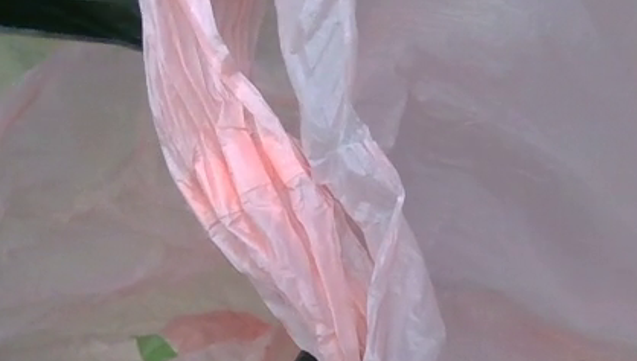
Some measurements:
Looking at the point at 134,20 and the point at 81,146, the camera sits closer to the point at 134,20.
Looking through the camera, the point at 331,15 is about 4.3 in away.
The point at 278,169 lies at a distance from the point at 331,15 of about 1.1 in.
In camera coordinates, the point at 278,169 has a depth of 4.0 in.
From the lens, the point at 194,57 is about 4.4 in away.
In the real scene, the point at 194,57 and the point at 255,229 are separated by 1.2 in, point to point.
